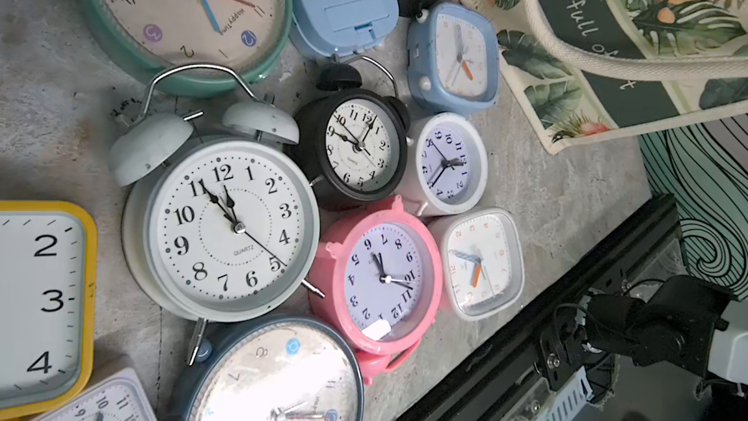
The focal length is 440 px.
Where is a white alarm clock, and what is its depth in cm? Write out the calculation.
Location: (443, 181)
Endpoints: (435, 216), (456, 113)
Apparent size = sqrt((456 - 435)^2 + (216 - 113)^2) = 105 px
Actual size: about 8.9 cm
Distance = focal length * actual size / apparent size = 440 * 8.9 / 105 = 37.3 cm
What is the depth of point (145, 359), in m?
0.273
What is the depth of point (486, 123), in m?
0.476
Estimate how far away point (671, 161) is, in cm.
71.7
